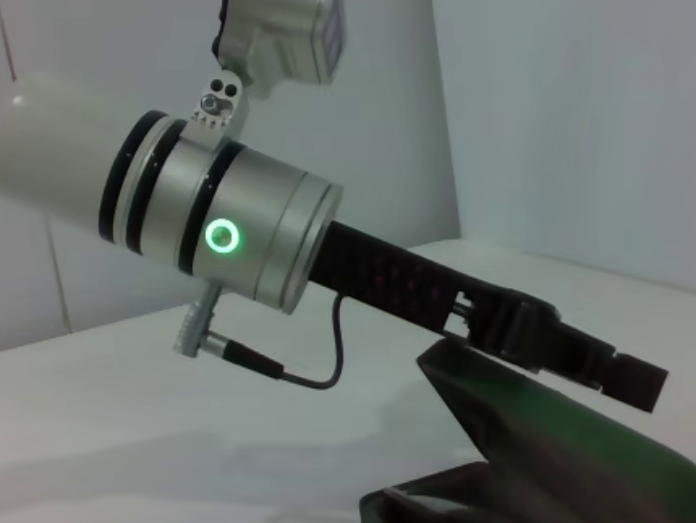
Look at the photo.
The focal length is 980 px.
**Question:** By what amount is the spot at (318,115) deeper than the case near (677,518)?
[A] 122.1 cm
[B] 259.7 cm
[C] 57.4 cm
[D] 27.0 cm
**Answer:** C

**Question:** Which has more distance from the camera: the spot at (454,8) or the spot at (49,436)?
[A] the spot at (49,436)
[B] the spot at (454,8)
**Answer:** B

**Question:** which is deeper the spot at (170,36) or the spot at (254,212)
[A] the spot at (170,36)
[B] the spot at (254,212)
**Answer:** A

